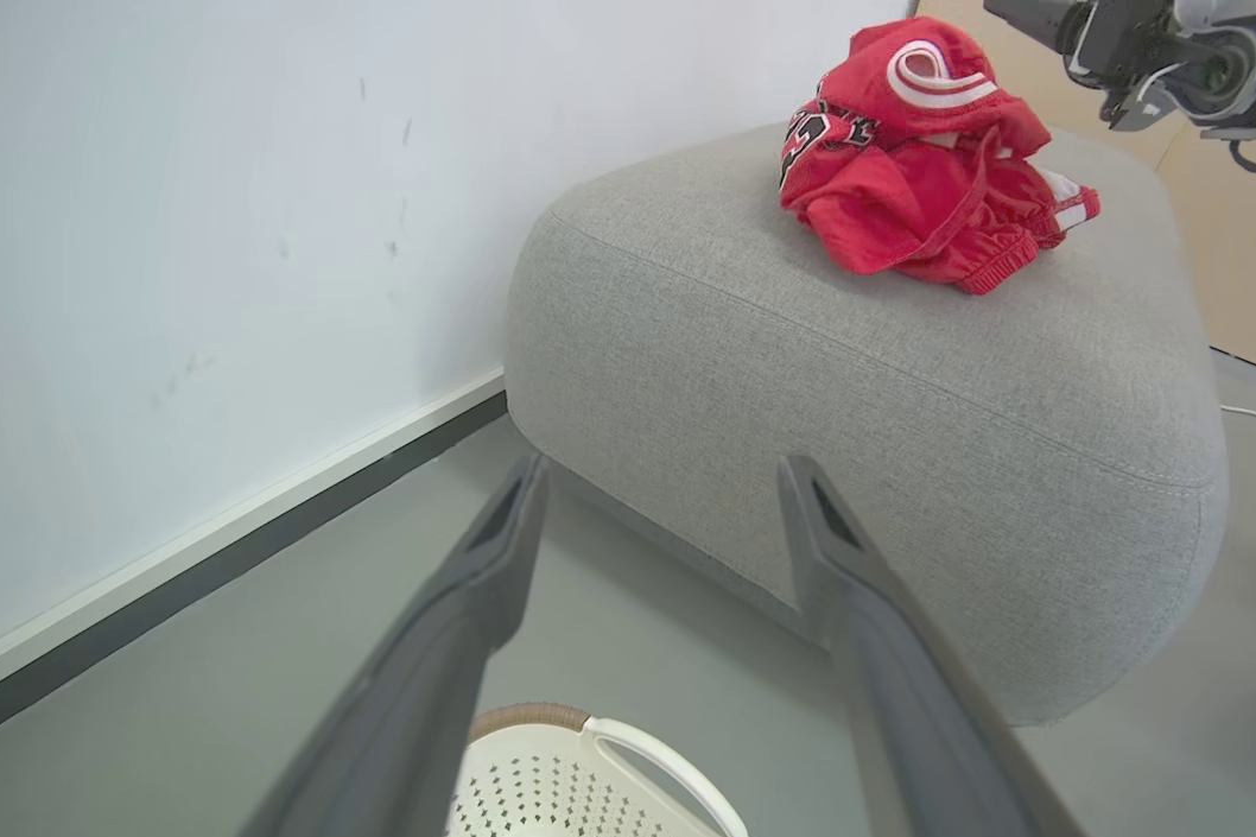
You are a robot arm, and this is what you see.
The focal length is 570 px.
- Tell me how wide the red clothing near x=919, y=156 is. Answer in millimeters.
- 156 mm
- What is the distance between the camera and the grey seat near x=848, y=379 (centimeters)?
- 36.7 cm
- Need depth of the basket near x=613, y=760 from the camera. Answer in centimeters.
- 34.3 cm
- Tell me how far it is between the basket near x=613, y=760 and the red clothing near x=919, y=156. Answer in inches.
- 17.2 in
